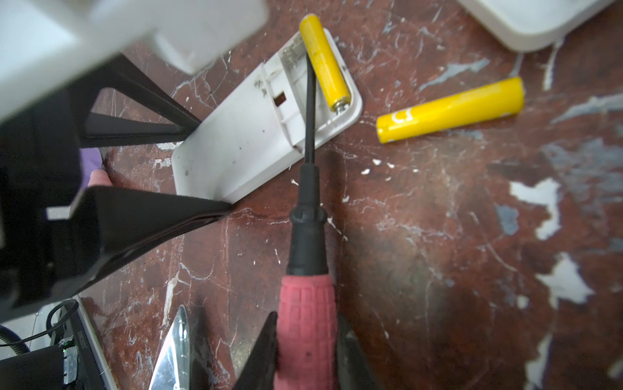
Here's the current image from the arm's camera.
larger camera distance the spot at [481, 140] or the spot at [258, 226]:
The spot at [258, 226].
sensor-to-black-shafted screwdriver at [307, 304] distance:
7.4 cm.
depth of the spot at [491, 57]:
7.8 cm.
the spot at [415, 235] observed depth:
8.5 cm.
